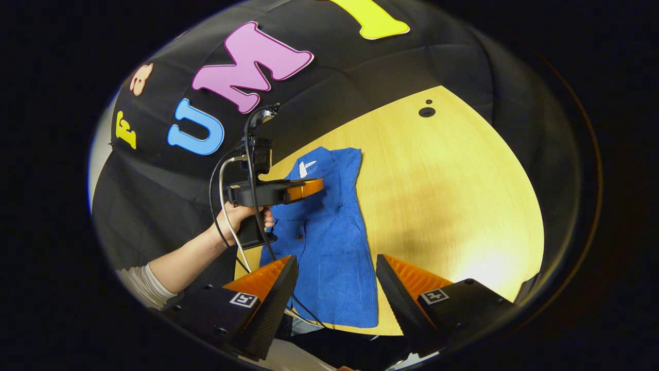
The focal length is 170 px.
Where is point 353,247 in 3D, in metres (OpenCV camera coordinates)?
(0.049, 0.141, 0.332)

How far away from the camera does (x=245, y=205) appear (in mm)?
231

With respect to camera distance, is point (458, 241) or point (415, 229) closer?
point (458, 241)

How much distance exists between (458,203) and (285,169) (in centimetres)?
70.4

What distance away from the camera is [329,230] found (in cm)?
40.2

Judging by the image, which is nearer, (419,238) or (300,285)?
(419,238)

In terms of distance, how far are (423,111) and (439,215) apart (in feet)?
1.230

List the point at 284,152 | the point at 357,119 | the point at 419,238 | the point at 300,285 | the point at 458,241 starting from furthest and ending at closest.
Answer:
the point at 284,152, the point at 357,119, the point at 300,285, the point at 419,238, the point at 458,241

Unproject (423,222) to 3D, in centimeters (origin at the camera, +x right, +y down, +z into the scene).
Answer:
(17.7, 7.2, 27.4)

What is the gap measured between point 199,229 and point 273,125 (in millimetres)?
965

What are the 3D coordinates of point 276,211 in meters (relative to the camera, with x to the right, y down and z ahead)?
(-0.204, 0.094, 0.596)

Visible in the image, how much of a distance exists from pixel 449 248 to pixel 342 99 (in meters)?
0.573

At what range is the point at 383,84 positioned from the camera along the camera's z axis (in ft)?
1.402

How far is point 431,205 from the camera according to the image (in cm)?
27.9

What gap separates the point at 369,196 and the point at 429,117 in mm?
330

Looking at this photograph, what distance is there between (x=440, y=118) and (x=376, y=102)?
0.252 meters

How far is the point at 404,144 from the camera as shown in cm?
39.9

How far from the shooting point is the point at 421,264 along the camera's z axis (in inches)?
9.25

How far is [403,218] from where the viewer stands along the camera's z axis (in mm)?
304

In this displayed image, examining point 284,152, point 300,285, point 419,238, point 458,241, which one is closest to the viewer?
point 458,241

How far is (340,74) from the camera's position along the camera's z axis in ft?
1.285

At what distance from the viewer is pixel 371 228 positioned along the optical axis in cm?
34.0
